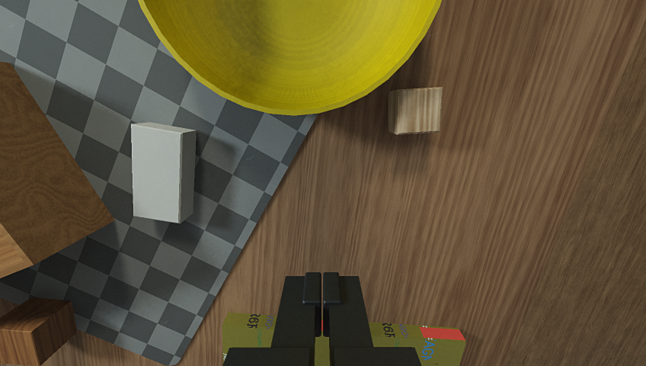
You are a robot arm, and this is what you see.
If you measured from the camera, how much farther would the spot at (x=225, y=301) be than the spot at (x=44, y=211)? No need to be exact.
I'd say 0.07 m.
How far away from the viewer does the block near (x=163, y=171) sit? No need to be exact.
The camera is 0.19 m from the block near (x=163, y=171).
Let me know the depth of the spot at (x=590, y=72). No need to be exact.
Roughly 0.20 m from the viewpoint.
What's the depth of the spot at (x=271, y=129) in this frame? No need to be exact.
Close to 0.21 m.
Where along the depth axis is the spot at (x=327, y=136), counting from the camera? No need to be exact.
I'd estimate 0.21 m.
So how far away from us is the spot at (x=216, y=226) in this picture? No need to be exact.
Close to 0.23 m.
How far apart are the block near (x=163, y=171) and the spot at (x=225, y=301) in real space, point to point? No need to be exact.
About 0.14 m.
